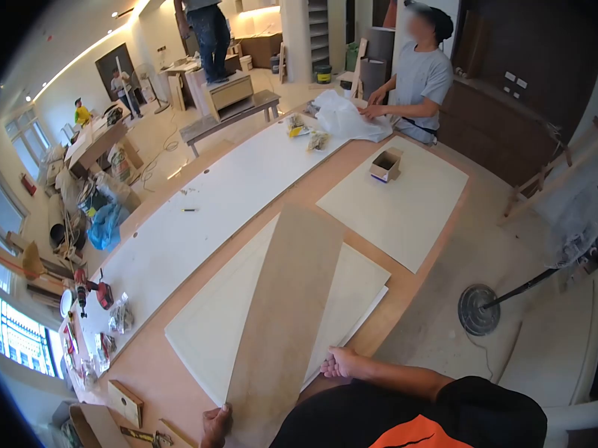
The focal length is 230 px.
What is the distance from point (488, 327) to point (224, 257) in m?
1.883

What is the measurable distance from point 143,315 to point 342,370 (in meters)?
0.776

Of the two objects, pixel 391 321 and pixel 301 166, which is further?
pixel 301 166

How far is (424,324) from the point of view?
1355 mm

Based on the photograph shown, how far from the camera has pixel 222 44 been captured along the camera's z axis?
170.4cm

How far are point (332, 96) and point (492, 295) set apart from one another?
1877 mm

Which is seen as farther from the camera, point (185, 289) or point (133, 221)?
point (133, 221)

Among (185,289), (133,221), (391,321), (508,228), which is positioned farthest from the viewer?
(508,228)

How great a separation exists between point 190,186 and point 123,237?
0.519 meters

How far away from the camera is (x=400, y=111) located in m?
1.031

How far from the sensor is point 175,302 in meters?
0.738

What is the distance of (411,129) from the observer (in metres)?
1.153

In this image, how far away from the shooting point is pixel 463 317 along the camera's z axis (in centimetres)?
127.8

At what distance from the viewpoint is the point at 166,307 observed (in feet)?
2.385

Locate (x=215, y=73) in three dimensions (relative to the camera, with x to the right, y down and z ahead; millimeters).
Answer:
(-885, -1513, 1852)

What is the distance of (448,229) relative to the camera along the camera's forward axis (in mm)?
842

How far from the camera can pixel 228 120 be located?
2214 mm

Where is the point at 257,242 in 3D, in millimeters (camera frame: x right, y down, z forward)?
(-159, 69, 867)

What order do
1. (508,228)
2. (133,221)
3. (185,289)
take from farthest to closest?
(508,228) > (133,221) > (185,289)

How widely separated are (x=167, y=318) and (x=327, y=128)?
113.5 centimetres

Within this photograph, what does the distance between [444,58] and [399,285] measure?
1.097m

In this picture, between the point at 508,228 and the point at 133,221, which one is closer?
the point at 133,221

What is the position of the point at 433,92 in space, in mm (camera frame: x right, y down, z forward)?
(638, -664, 850)
